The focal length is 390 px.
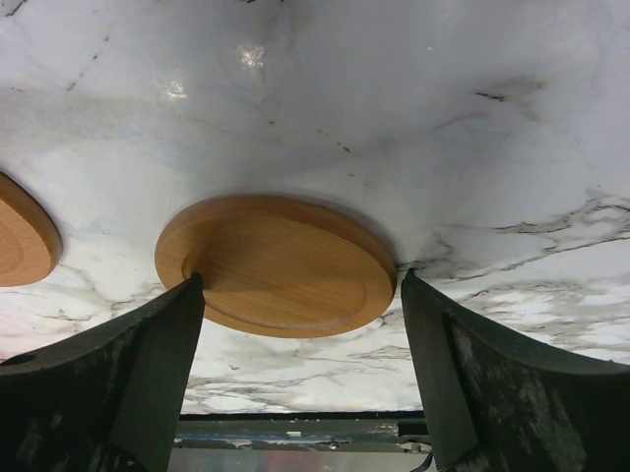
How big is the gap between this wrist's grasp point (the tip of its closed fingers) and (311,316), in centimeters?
1.8

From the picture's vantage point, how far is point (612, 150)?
0.095 metres

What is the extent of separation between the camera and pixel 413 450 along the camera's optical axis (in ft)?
1.143

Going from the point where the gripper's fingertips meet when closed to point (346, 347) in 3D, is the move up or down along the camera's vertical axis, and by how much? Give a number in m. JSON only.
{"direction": "down", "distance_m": 0.039}

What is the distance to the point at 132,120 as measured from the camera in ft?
0.324

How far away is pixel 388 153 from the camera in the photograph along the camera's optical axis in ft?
0.331

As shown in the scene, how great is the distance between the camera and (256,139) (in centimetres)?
10.1

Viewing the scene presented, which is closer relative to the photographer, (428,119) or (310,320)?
(428,119)

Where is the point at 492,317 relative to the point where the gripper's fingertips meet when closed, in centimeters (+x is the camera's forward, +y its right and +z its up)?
(1.8, 8.2, -1.5)

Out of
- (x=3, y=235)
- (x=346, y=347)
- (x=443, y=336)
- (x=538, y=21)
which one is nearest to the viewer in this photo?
(x=538, y=21)

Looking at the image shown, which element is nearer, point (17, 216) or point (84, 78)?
point (84, 78)

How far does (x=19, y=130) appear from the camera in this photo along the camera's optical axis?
10.4 centimetres

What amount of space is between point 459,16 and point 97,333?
108 mm

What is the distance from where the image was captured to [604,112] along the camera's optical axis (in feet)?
0.284

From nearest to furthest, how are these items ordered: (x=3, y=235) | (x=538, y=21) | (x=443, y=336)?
(x=538, y=21)
(x=443, y=336)
(x=3, y=235)

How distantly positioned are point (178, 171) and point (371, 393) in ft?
0.709

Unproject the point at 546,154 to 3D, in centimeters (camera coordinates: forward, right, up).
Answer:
(9.7, 5.8, 2.1)

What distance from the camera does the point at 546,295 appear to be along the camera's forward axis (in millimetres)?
149

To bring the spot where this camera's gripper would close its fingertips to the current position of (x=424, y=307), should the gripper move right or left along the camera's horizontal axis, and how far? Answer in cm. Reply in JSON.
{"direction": "right", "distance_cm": 4.1}

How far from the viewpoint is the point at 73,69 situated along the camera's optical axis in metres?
0.089

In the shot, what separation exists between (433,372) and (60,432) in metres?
0.094

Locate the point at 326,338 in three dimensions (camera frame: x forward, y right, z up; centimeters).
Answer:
(19.8, 0.4, -5.2)

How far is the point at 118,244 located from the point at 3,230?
36 millimetres

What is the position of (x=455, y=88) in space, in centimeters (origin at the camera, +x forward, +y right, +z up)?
(8.5, 3.1, 3.3)

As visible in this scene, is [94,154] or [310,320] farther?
[310,320]

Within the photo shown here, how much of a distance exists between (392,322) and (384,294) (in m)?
0.039

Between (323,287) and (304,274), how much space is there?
11 millimetres
